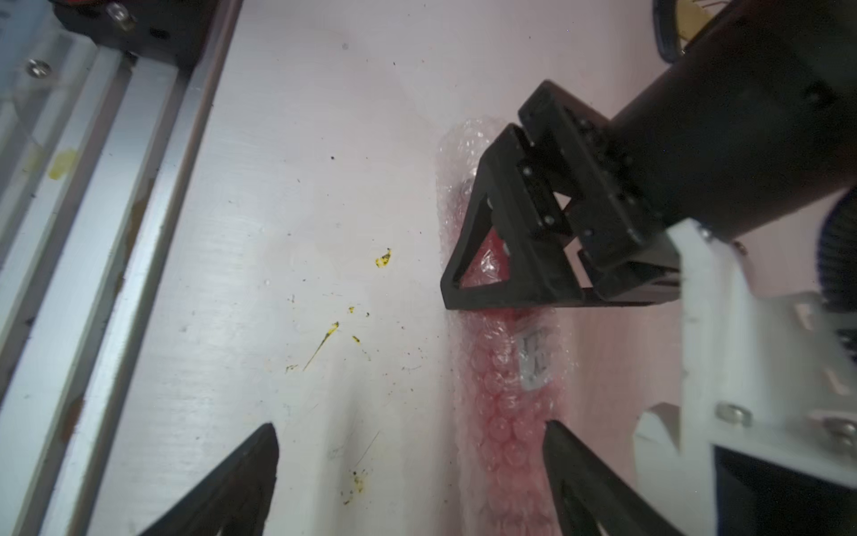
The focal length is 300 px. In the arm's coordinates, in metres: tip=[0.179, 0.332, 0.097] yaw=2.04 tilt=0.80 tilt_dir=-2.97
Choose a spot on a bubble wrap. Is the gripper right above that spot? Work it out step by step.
Bubble wrap: pixel (510, 369)
Going straight down, the gripper lands at: (373, 405)
Gap right in the picture ~ 0.056 m
Gap up in the picture ~ 0.020 m
Picture right, in the arm's axes = (cos(yaw), sin(yaw)) = (cos(2.04), sin(2.04)) = (-0.452, 0.892)
Picture up, in the arm's axes = (-sin(yaw), cos(yaw)) = (-0.892, -0.452)
Move = gap right * picture right + gap up * picture up = 0.056 * (-0.452, 0.892) + 0.020 * (-0.892, -0.452) = (-0.043, 0.041) m
Goal = tip + move = (0.179, 0.332) + (-0.043, 0.041) = (0.136, 0.373) m
Distance to move = sqrt((-0.043)**2 + 0.041**2) = 0.059 m
Lined up (within 0.02 m)? 0.059 >= 0.02, so no
